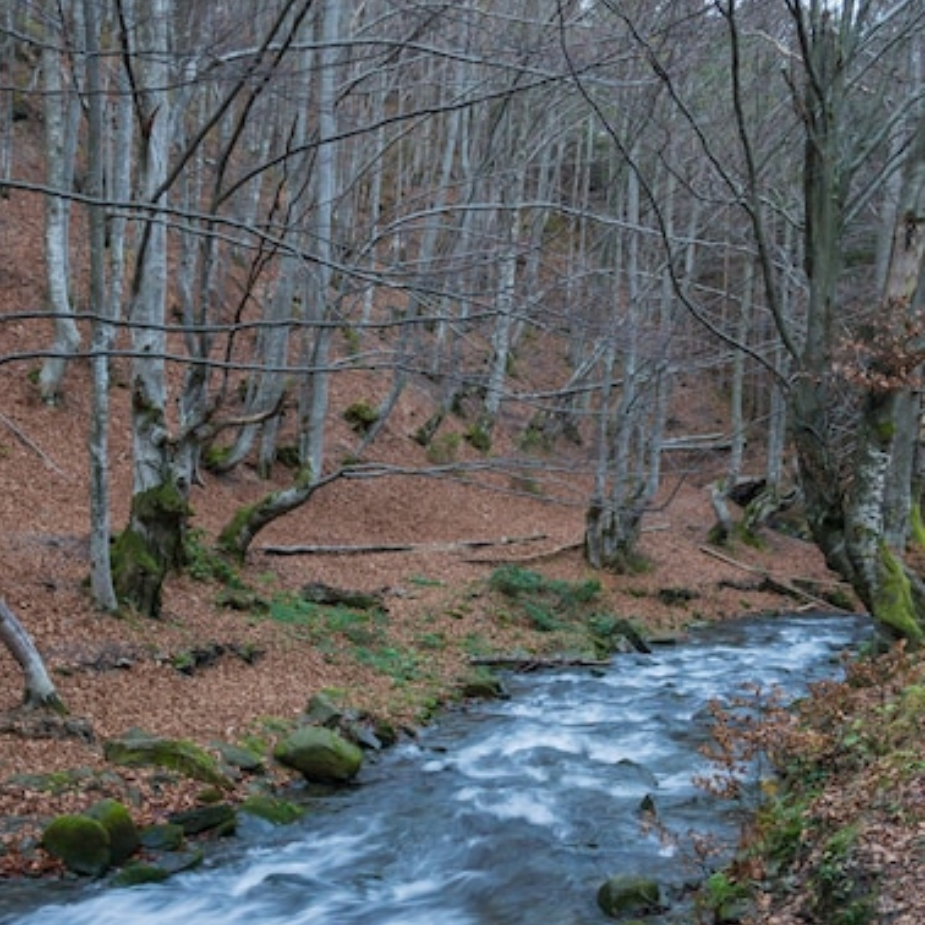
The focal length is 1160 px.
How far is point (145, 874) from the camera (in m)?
7.285
